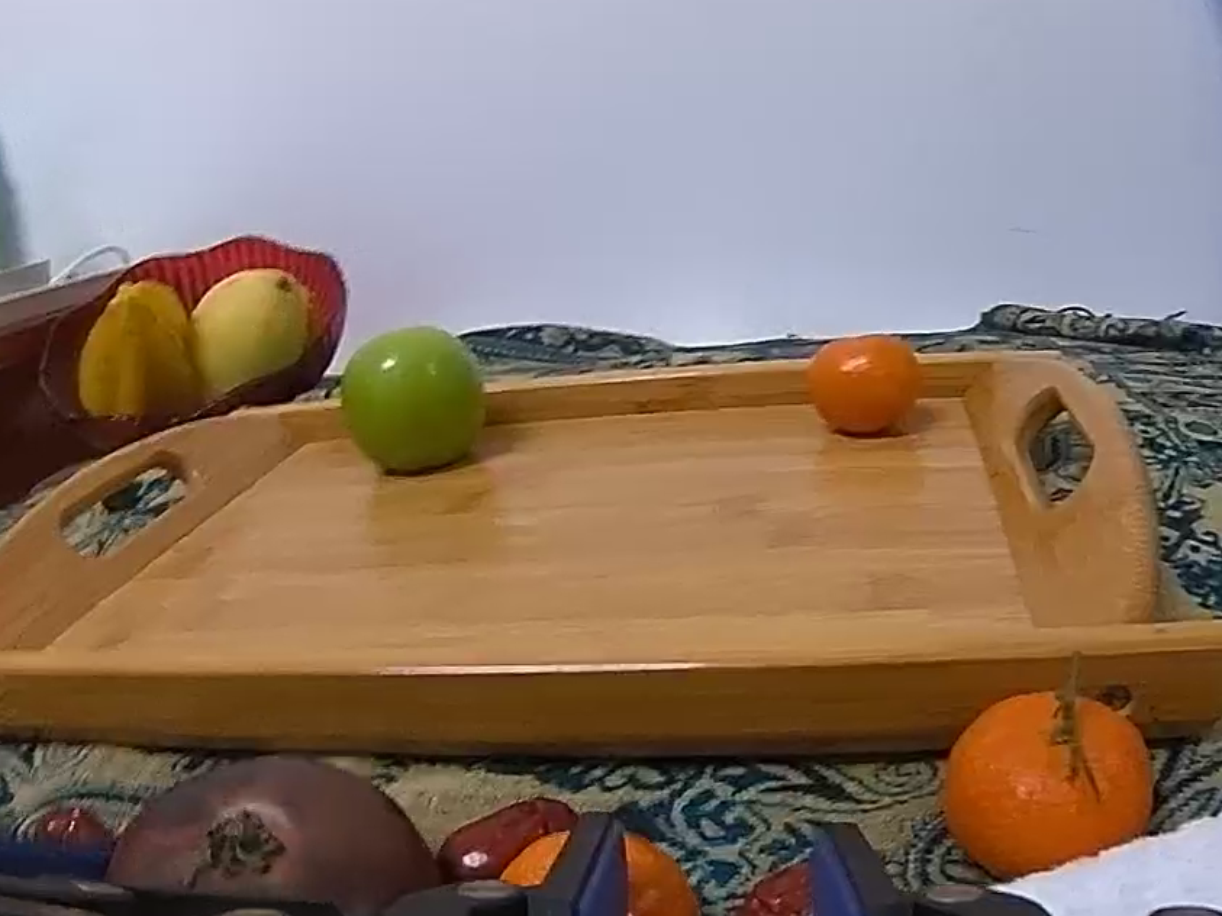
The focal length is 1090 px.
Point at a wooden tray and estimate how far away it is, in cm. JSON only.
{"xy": [658, 561], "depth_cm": 31.7}
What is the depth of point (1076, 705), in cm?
19.8
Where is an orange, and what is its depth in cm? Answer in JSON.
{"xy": [860, 377], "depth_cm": 39.3}
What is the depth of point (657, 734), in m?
0.236
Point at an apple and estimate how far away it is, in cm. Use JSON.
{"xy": [409, 390], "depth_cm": 40.5}
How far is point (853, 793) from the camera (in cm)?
22.5
